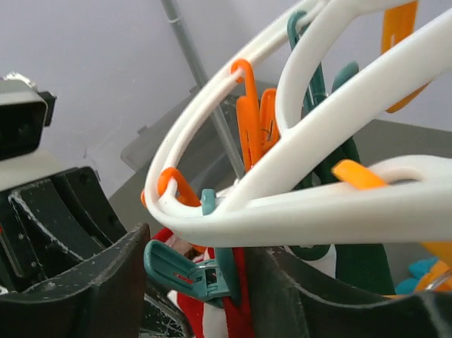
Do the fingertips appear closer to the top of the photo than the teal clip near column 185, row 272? yes
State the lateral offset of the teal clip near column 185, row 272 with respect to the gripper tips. 0.005 metres left
